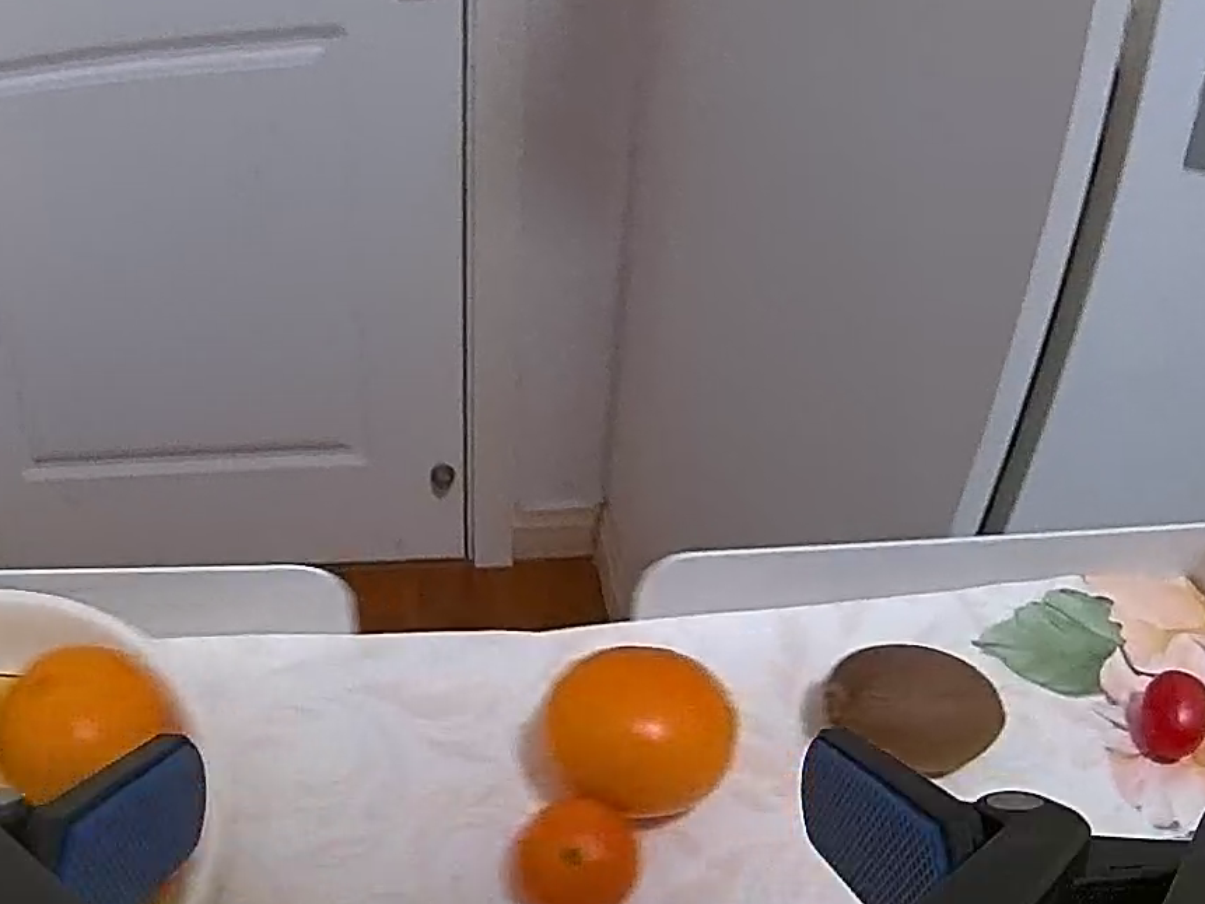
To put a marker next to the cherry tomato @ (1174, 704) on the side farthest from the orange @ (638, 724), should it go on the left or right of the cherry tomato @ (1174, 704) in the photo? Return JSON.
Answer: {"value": "right"}
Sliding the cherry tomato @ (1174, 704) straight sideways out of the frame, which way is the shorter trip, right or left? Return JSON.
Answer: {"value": "right"}
